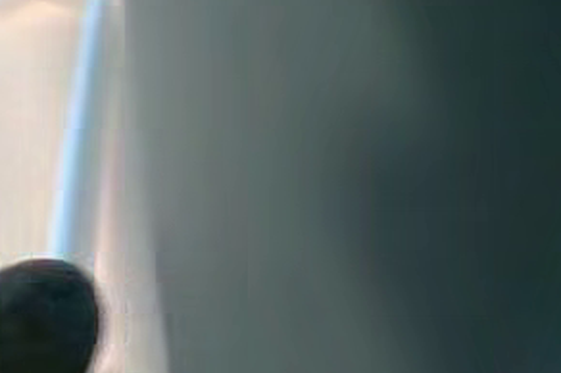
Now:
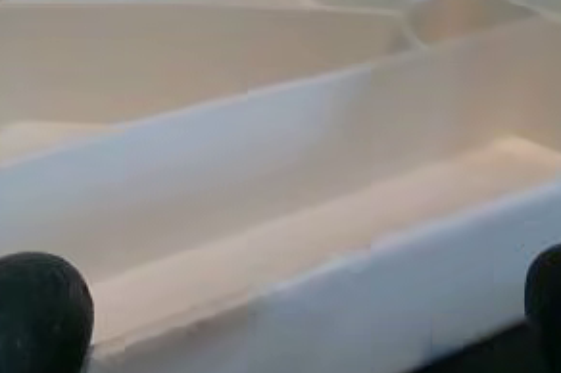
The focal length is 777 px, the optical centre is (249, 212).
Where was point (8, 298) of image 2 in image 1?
on the gripper
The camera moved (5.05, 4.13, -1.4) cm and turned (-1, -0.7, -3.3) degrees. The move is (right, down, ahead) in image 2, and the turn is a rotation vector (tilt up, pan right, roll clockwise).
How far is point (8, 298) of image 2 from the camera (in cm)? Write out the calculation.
Match in image 1: it moves with the camera, so can't triangulate
Depth by eye ≈ 8.3 cm
